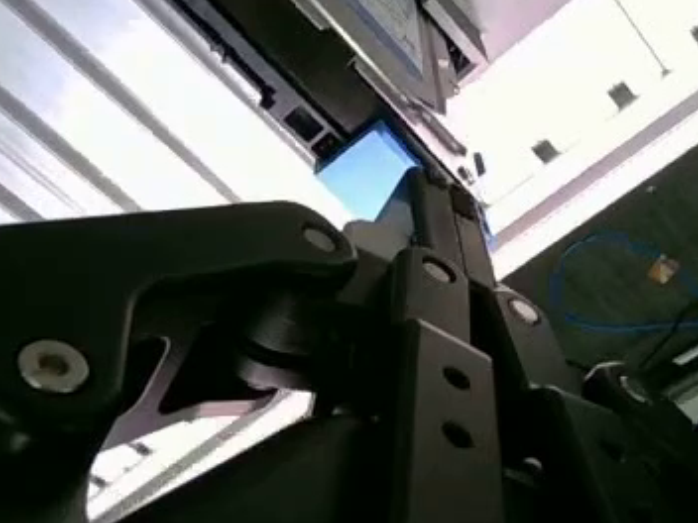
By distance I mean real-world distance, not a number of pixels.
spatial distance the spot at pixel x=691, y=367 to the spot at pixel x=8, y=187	123.2 centimeters.
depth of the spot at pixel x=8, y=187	36.3 centimeters.
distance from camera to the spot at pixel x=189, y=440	44.8 centimeters.
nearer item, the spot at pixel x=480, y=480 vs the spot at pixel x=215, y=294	The spot at pixel x=480, y=480.
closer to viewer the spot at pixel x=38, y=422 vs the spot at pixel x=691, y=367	The spot at pixel x=38, y=422.
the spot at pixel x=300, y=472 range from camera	8.0 centimeters.
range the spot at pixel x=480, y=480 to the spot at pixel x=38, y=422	4.3 centimeters.
